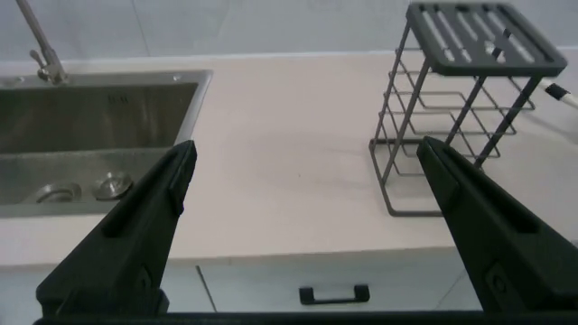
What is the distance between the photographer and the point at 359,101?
1.864 ft

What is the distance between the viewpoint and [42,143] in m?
0.68

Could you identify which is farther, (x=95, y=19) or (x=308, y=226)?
(x=95, y=19)

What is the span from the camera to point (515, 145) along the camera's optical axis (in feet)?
1.54

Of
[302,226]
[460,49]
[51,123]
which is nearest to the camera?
[460,49]

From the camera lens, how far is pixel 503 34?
0.28 metres

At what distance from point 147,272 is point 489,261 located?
0.322 ft

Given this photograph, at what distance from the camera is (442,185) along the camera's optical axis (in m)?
0.11

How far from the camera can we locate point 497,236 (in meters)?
0.08

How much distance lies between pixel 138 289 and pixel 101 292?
0.044 feet

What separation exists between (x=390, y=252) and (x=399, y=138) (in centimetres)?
13.1

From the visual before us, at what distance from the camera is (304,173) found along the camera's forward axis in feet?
1.37

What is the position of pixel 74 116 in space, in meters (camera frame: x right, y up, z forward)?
(-0.476, 0.111, 0.650)

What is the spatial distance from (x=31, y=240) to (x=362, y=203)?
397 mm

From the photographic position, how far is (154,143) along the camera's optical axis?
69.3 centimetres

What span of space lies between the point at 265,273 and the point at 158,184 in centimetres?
29.9

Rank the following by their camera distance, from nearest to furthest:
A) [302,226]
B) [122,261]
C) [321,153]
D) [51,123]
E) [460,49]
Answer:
[122,261] < [460,49] < [302,226] < [321,153] < [51,123]

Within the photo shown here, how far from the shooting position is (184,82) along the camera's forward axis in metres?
0.63

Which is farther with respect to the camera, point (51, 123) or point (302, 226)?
point (51, 123)

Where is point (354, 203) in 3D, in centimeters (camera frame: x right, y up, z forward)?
(8.4, -4.8, 38.0)

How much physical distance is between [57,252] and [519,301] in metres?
0.41

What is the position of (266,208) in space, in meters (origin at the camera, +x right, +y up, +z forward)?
(-0.028, -0.053, 0.373)

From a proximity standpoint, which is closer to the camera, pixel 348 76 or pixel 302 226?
pixel 302 226
